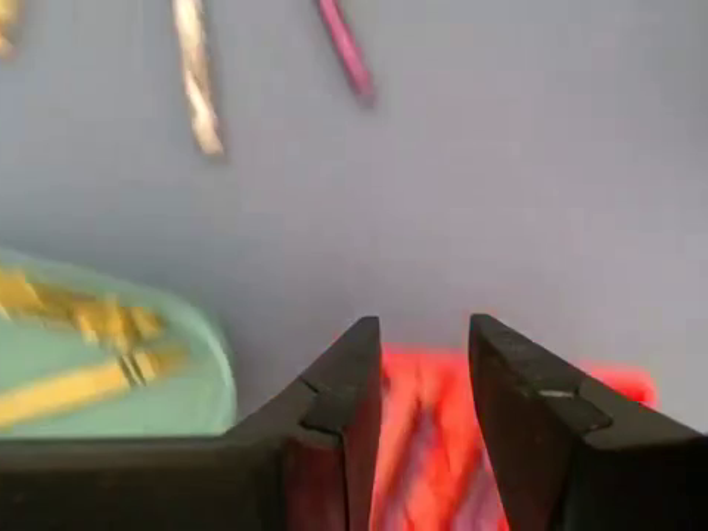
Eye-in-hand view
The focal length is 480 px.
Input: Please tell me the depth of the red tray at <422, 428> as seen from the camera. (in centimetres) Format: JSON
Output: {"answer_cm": 21.1}
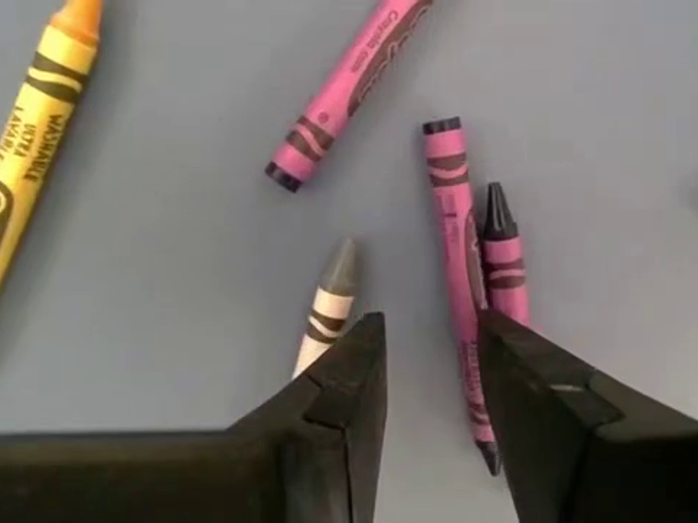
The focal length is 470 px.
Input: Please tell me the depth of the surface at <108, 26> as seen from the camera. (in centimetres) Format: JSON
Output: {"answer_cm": 9.8}
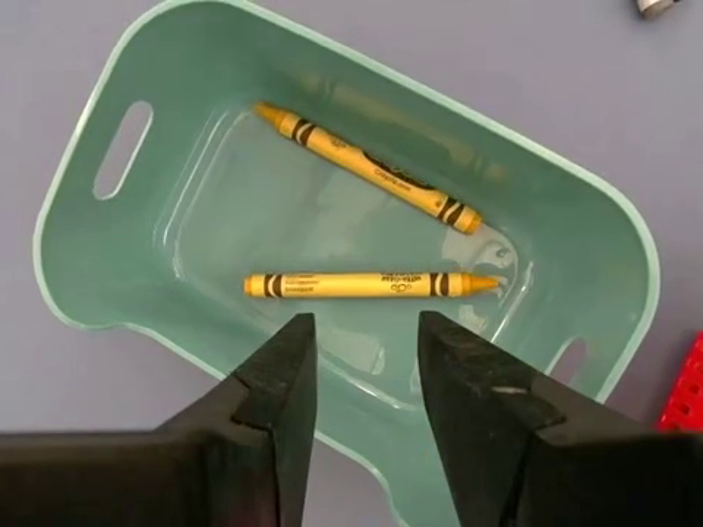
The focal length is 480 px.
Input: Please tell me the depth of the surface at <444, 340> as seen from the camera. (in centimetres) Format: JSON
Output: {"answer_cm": 9.1}
